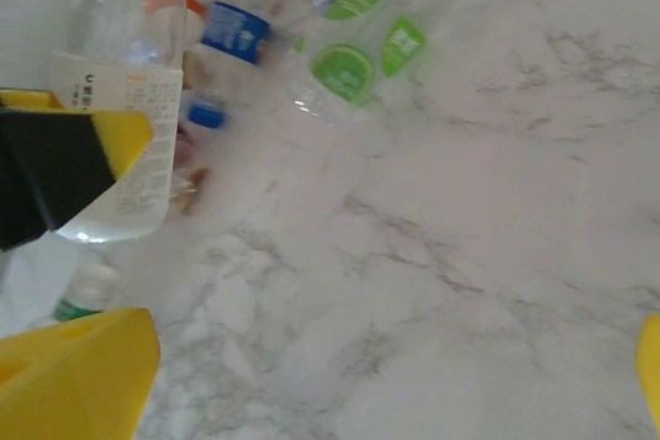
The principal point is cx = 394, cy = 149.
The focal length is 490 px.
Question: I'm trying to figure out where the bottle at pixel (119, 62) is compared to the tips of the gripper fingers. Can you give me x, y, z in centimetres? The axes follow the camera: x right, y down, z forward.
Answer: (-15.2, -8.4, 17.2)

